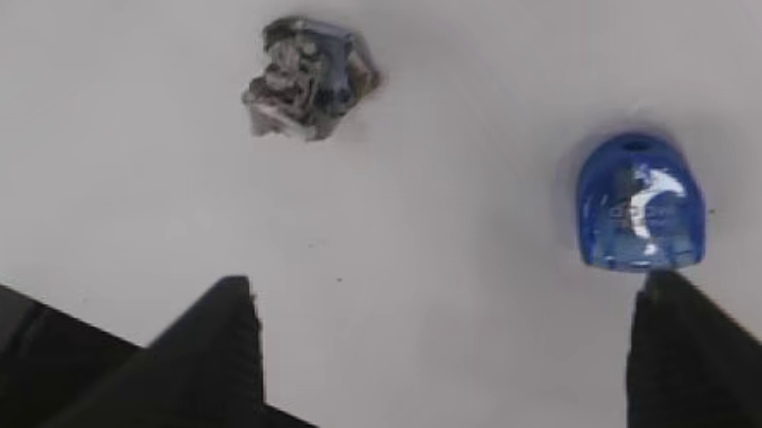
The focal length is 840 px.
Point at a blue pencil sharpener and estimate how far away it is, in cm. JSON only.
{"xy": [639, 200], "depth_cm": 24.6}
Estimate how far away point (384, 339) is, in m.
0.290
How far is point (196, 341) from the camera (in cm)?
9.6
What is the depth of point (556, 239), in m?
0.272
